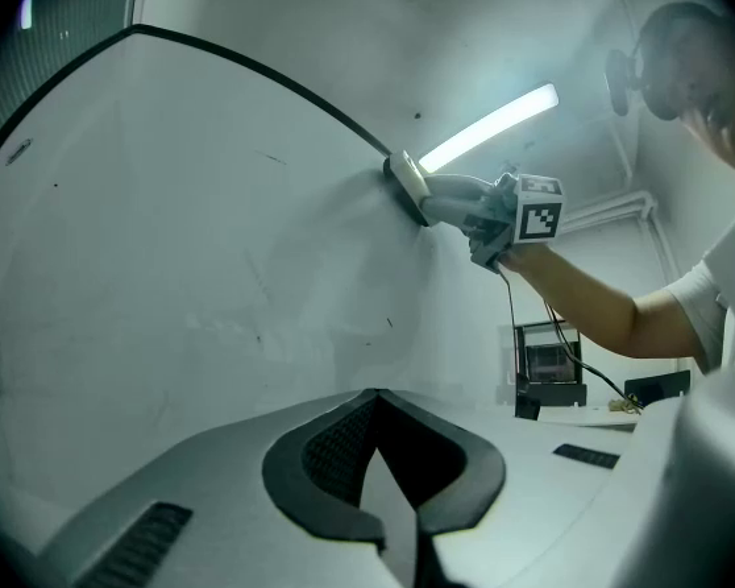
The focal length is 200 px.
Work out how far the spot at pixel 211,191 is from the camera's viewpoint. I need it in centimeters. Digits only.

10.9

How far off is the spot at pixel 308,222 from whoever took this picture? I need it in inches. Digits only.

6.4

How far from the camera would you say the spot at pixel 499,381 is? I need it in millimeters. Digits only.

479

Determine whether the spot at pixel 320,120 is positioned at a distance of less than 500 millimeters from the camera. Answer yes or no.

yes

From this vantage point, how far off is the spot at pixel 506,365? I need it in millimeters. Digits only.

548

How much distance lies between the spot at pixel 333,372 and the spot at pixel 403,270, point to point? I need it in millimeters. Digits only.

147

